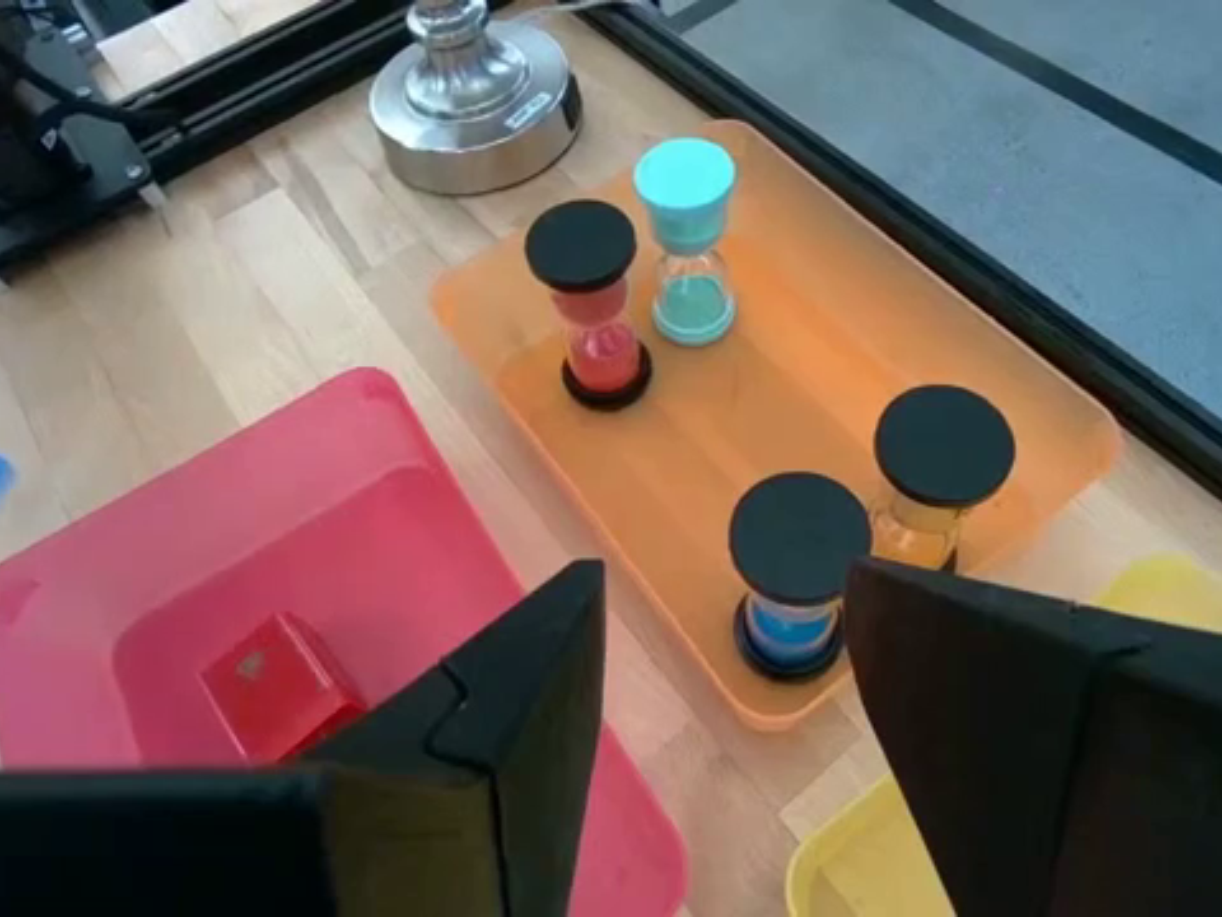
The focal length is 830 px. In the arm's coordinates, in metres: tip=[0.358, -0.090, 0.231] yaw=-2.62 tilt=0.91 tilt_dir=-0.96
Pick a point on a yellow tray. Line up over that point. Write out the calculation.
Yellow tray: at (861, 874)
Where the gripper would land: (760, 833)
Gap right in the picture ≈ 0.037 m
Gap up in the picture ≈ -0.014 m
Picture right, in the arm's axes = (cos(yaw), sin(yaw)) = (cos(-2.62), sin(-2.62)) = (-0.867, -0.498)
Picture up, in the arm's axes = (-sin(yaw), cos(yaw)) = (0.498, -0.867)
Move = gap right × picture right + gap up × picture up = 0.037 × (-0.867, -0.498) + (-0.014) × (0.498, -0.867) = (-0.039, -0.006) m
New position = tip + move = (0.358, -0.090) + (-0.039, -0.006) = (0.319, -0.096) m
Distance to move = √((-0.039)² + (-0.006)²) = 0.039 m
Lined up before the move (within 0.02 m)? 0.039 ≥ 0.02, so no
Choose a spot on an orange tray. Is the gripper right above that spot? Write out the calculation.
Orange tray: at (759, 406)
Where the gripper would land: (760, 833)
Gap right in the picture ≈ 0.011 m
Gap up in the picture ≈ 0.196 m
Picture right, in the arm's axes = (cos(yaw), sin(yaw)) = (cos(-2.62), sin(-2.62)) = (-0.867, -0.498)
Picture up, in the arm's axes = (-sin(yaw), cos(yaw)) = (0.498, -0.867)
Move = gap right × picture right + gap up × picture up = 0.011 × (-0.867, -0.498) + 0.196 × (0.498, -0.867) = (0.088, -0.175) m
New position = tip + move = (0.358, -0.090) + (0.088, -0.175) = (0.446, -0.265) m
Distance to move = √(0.088² + (-0.175)²) = 0.196 m
Lined up (within 0.02 m)? 0.196 ≥ 0.02, so no
